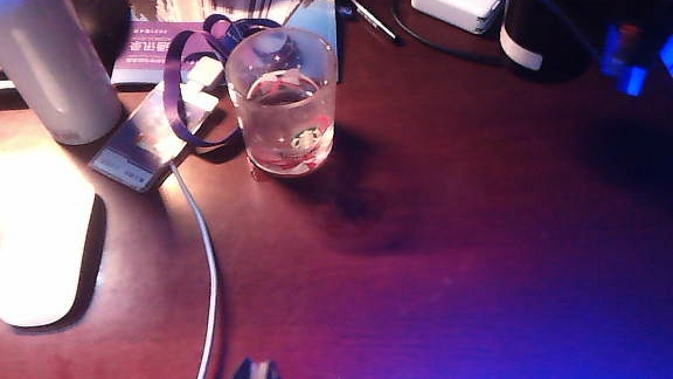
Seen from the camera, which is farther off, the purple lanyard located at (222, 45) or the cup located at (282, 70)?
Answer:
The purple lanyard, I'd say.
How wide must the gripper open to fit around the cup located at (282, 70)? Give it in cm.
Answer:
Approximately 7.2 cm.
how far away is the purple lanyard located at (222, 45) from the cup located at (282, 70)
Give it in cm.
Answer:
13.0 cm or so.
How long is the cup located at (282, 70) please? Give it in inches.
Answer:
Somewhere around 4.4 in.
